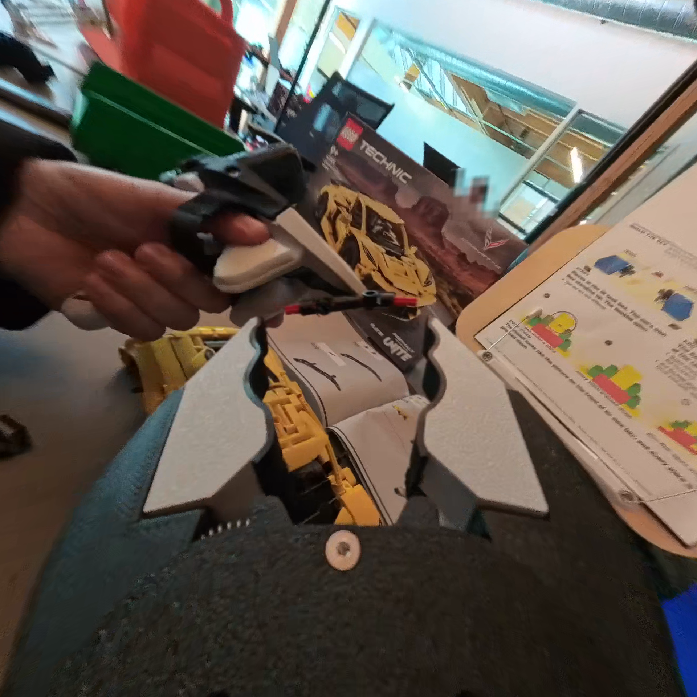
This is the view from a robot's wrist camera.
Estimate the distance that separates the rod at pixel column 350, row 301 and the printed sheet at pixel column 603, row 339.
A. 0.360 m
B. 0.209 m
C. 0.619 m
A.
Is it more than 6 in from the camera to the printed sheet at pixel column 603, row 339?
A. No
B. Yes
B.
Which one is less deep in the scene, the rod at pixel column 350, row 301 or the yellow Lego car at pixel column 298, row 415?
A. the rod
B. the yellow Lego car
A.
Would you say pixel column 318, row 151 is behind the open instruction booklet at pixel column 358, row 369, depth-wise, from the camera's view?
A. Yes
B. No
A.
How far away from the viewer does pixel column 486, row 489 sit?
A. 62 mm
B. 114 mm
A.
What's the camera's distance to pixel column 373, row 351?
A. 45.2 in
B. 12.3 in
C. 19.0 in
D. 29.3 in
C.
